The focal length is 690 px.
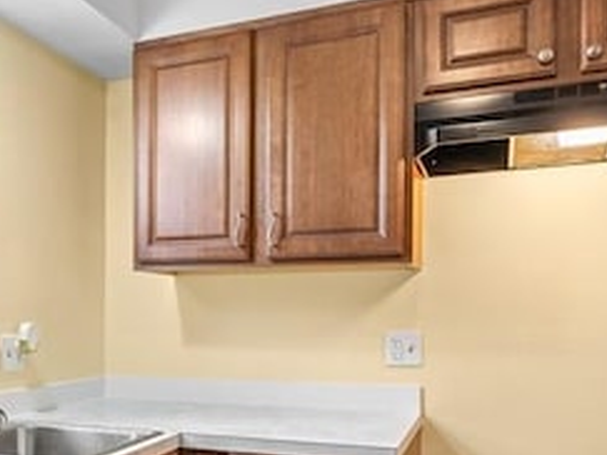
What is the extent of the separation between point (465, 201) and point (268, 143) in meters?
0.66

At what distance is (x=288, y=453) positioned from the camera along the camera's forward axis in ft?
5.78

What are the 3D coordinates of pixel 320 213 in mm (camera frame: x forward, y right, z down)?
(2154, 37, -31)

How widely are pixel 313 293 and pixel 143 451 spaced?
96 centimetres

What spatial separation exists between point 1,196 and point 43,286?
351mm

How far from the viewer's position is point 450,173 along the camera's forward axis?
7.64ft

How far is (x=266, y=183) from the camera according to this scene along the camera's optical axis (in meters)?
2.22

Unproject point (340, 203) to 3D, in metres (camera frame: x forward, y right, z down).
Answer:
(2.15, 0.10, -0.06)

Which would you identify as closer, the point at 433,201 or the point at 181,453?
the point at 181,453

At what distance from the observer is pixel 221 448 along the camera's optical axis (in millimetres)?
1803

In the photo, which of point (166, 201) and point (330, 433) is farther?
point (166, 201)

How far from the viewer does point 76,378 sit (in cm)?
243

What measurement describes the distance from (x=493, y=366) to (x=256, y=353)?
0.79 meters

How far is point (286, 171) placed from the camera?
220 centimetres

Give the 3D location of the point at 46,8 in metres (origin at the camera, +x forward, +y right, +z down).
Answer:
(2.15, -0.81, -0.67)

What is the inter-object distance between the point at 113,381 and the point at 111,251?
0.52 m

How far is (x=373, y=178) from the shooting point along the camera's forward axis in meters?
2.13

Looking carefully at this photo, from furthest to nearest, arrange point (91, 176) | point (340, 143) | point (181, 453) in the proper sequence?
point (91, 176)
point (340, 143)
point (181, 453)

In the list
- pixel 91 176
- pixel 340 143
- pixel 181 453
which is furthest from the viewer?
pixel 91 176

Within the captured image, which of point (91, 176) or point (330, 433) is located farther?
point (91, 176)

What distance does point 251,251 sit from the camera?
2209 mm

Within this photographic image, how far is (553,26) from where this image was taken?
207cm

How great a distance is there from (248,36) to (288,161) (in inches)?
17.0
